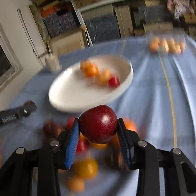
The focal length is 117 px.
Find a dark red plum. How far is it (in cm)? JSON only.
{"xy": [99, 124], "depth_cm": 10.4}
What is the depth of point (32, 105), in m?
0.236
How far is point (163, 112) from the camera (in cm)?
20.6
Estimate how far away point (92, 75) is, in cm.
36.2
